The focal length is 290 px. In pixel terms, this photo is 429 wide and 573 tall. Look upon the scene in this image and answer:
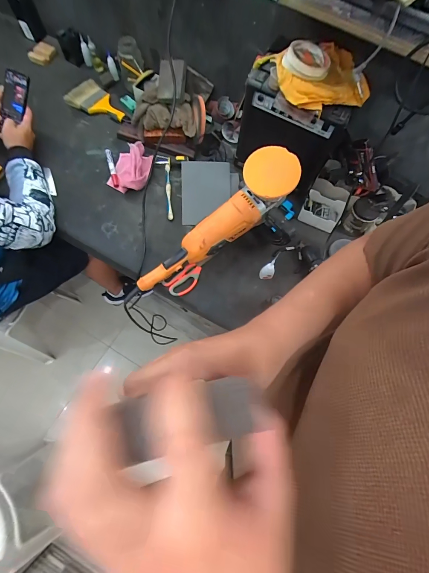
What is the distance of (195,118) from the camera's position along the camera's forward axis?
83.1 cm

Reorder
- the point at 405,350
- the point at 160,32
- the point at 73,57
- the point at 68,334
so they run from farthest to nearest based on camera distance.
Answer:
the point at 68,334, the point at 73,57, the point at 160,32, the point at 405,350

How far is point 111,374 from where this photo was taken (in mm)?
1393

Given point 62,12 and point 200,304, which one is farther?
point 62,12

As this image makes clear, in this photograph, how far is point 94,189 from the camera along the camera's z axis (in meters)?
0.825

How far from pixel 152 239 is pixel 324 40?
582mm

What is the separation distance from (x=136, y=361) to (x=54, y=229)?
82.1 centimetres

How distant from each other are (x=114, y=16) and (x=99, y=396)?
4.779 ft

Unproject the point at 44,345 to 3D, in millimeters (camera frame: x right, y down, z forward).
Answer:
(-786, 271, 1324)

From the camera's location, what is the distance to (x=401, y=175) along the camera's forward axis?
73.1 centimetres

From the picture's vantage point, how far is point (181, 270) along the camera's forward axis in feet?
2.376

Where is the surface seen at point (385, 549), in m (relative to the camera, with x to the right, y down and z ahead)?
(0.106, 0.162, 0.177)

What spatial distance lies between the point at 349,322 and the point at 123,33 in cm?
109.3

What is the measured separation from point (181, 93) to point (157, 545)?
3.037 ft

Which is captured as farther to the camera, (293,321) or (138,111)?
(138,111)

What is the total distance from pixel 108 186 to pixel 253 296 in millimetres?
522

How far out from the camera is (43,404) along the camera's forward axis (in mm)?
1322

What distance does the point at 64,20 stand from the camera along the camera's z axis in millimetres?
971

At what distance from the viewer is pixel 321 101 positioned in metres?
0.576

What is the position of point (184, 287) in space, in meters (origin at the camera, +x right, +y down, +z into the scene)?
(-0.077, 0.002, 0.733)

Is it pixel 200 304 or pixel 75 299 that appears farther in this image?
pixel 75 299

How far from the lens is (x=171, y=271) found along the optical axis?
2.317ft

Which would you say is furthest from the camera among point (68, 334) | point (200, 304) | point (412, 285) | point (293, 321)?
point (68, 334)
